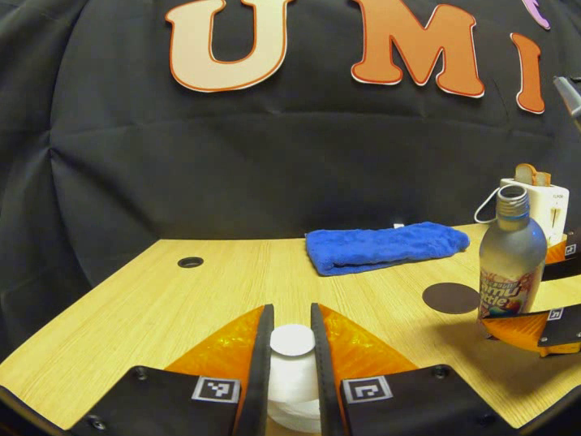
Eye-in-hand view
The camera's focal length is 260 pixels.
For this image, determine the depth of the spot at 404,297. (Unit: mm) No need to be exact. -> Approx. 350 mm.
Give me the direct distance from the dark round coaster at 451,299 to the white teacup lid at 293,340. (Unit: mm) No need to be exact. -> Approx. 327 mm.
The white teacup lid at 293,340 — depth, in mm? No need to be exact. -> Approx. 111 mm.
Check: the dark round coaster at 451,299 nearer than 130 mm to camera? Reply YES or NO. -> NO.
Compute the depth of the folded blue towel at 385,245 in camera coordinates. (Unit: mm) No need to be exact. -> Approx. 473 mm.
